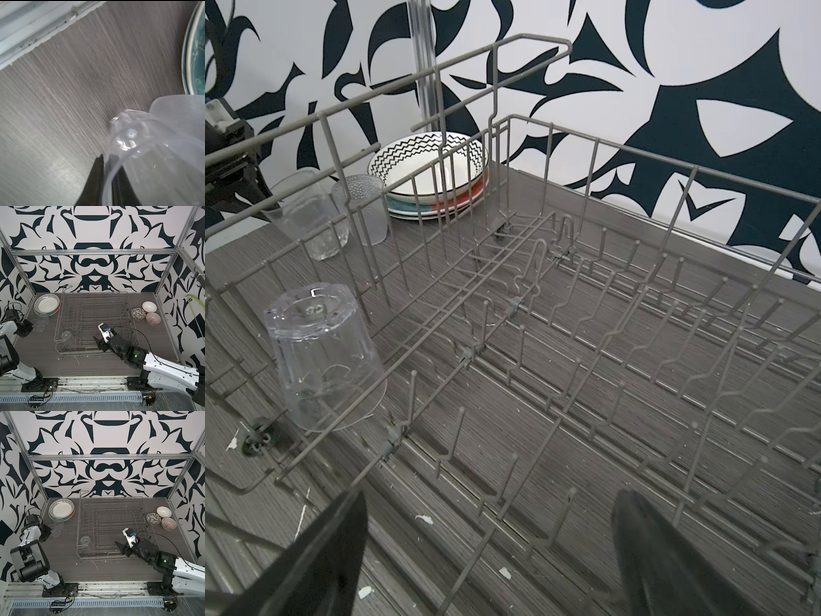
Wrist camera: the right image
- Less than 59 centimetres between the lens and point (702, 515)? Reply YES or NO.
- YES.
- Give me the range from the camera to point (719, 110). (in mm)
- 493 millimetres.
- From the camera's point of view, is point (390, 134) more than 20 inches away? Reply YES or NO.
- YES.
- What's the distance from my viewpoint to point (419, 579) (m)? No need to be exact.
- 0.26 metres.
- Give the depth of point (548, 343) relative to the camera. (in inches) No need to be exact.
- 16 inches.
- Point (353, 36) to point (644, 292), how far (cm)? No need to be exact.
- 65 centimetres.
